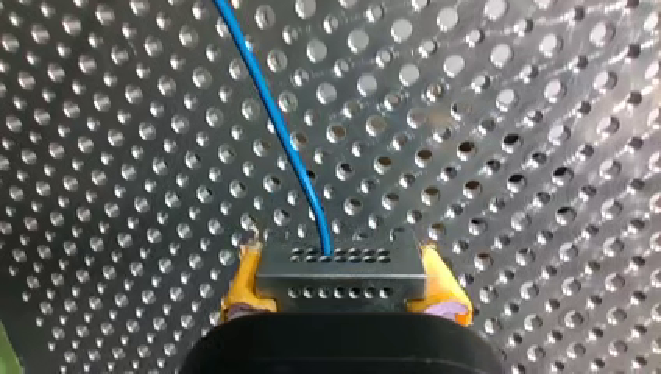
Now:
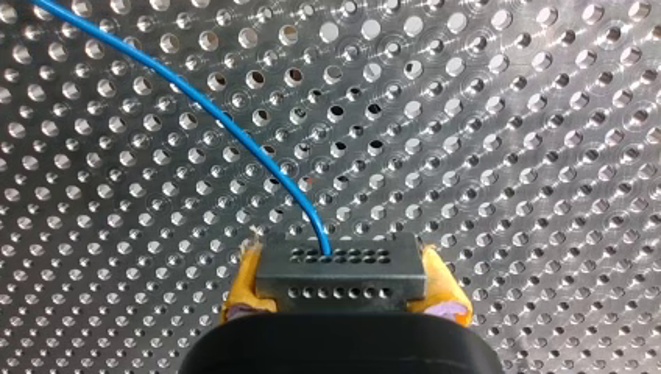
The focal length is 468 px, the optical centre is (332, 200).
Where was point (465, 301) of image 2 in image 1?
on the gripper
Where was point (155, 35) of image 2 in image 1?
[490, 92]
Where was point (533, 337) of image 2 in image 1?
out of view
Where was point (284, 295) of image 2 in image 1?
moved
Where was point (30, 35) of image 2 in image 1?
[347, 111]
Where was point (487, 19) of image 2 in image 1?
out of view
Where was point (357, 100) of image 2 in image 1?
out of view
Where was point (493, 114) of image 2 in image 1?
out of view
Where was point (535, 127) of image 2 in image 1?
out of view
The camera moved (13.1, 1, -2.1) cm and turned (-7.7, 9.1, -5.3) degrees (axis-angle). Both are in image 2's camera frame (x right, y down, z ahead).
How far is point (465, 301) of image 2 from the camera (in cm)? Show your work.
In image 1: it moves with the camera, so can't triangulate
Depth by eye ≈ 11.5 cm
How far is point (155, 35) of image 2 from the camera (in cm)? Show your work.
In image 1: (490, 92)
Lens distortion: small
With the camera's turn undone = (490, 92) rotated by (7.7, -9.1, 5.3) degrees = (427, 41)
Disparity in x = 427 - 155 = 272 px
Pixels from centre = 427 - 332 = 95 px
Depth = (focal length × move right - pixels from centre × move ahead) / disparity = (468 × 13.1 - 95 × (-2.1)) / 272 = (6130.8 - (-199.5)) / 272 = 6330.3 / 272 = 23.3 cm
